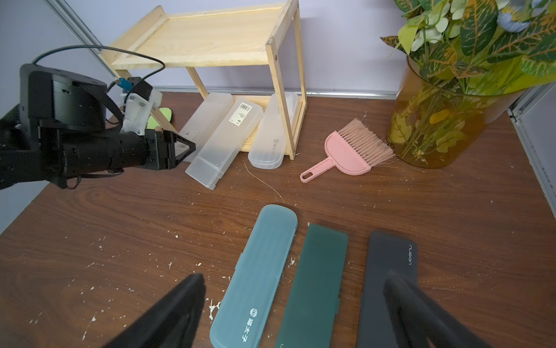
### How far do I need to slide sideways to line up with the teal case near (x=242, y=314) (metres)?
left 0.070

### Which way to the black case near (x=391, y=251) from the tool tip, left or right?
right

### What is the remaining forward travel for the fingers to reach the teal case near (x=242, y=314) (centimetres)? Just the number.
11.3

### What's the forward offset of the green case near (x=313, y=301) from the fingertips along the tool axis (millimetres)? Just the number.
117

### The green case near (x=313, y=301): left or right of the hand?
right

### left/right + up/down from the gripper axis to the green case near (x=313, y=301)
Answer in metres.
right 0.038, down 0.196

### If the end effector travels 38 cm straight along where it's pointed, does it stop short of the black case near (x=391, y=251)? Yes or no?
No.

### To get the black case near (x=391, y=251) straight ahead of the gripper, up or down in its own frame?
down

